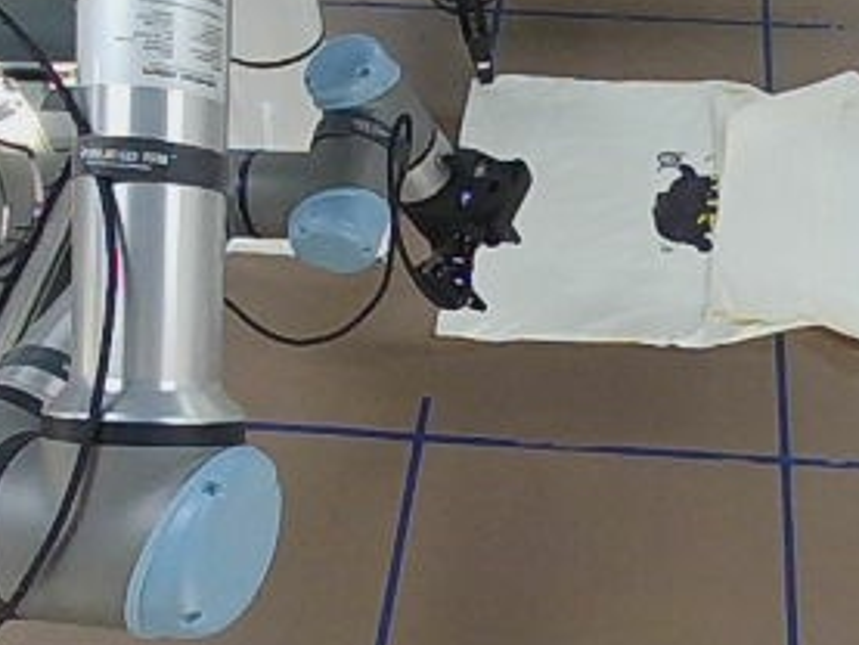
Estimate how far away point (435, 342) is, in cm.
132.3
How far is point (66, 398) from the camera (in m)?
0.65
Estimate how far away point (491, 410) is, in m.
1.27
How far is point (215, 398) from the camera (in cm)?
67.6
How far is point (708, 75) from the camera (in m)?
1.63
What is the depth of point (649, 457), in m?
1.24
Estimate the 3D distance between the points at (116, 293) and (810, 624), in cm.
73.3
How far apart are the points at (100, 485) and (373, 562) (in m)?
0.54
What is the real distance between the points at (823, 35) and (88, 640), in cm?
130.7
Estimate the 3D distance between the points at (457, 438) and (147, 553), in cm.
63.9
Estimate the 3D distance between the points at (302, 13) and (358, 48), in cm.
33.4
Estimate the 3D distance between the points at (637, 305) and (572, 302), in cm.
7.8
